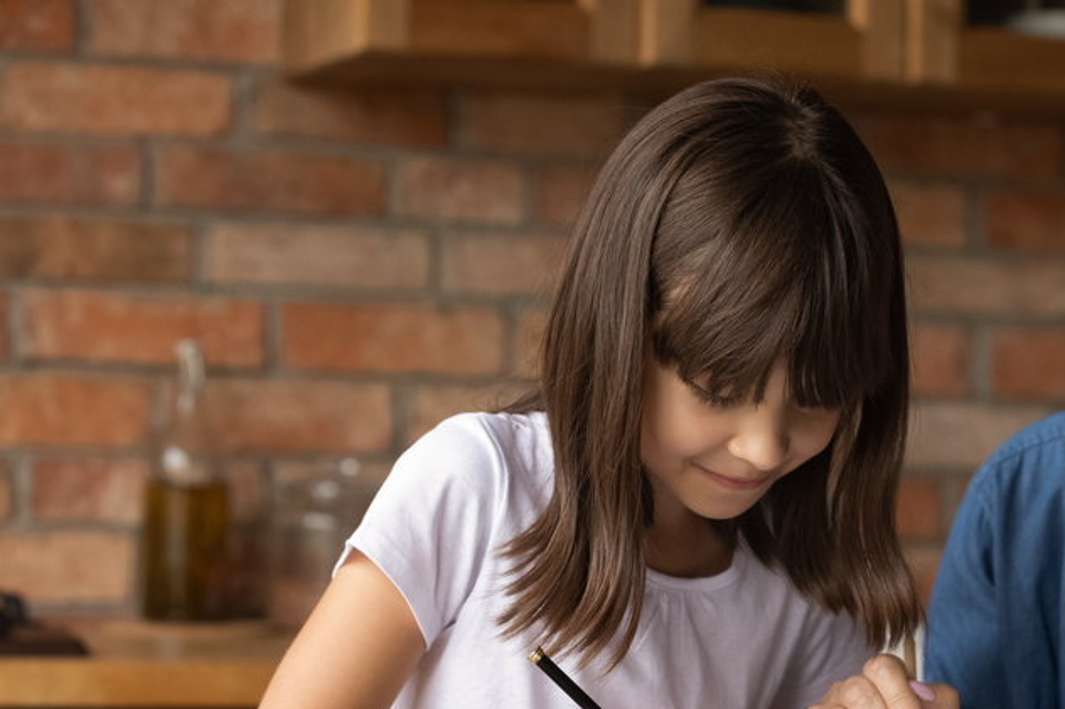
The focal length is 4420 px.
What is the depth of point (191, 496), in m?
4.174
